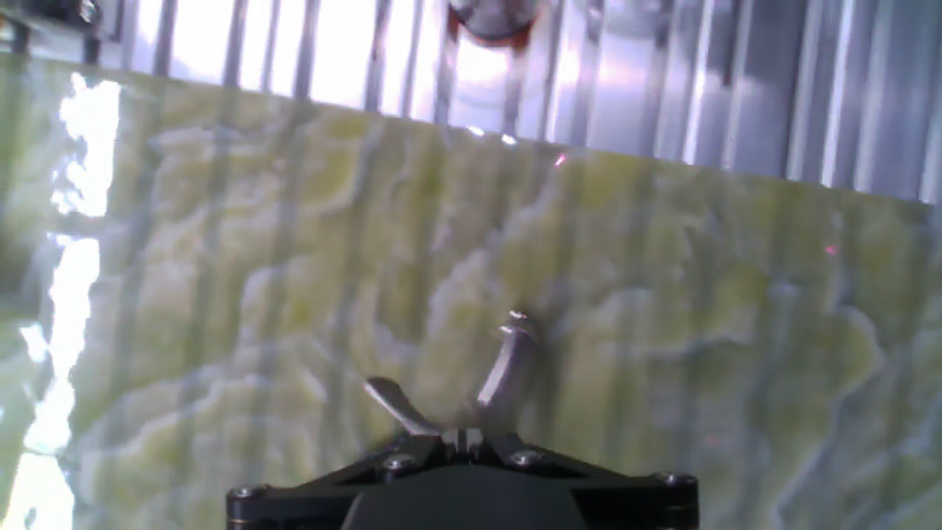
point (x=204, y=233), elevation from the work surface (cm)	0.0
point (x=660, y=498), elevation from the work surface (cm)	25.1
